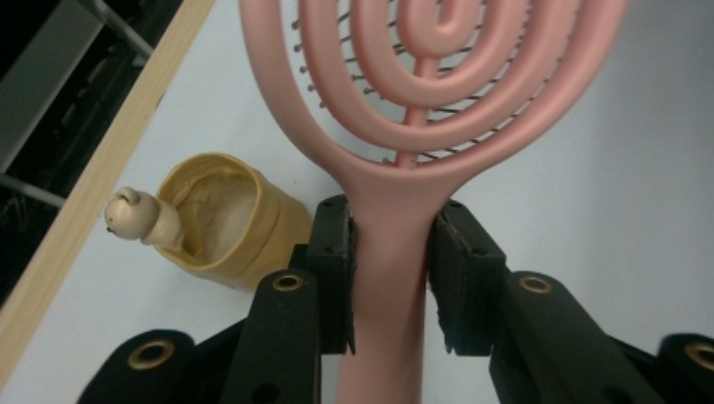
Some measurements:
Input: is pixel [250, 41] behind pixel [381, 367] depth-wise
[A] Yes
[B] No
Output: B
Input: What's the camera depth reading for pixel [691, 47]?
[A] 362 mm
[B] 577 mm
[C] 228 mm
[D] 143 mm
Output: C
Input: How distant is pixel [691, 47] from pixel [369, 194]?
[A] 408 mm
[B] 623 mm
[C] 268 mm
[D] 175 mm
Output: C
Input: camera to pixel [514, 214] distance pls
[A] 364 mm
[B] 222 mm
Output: B
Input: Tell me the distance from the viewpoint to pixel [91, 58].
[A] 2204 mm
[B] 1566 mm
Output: B
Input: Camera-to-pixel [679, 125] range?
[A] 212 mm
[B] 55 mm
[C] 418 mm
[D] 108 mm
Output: A
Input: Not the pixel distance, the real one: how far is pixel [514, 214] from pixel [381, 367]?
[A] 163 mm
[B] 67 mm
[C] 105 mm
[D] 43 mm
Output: A
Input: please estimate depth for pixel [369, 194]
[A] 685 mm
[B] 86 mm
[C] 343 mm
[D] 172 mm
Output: B
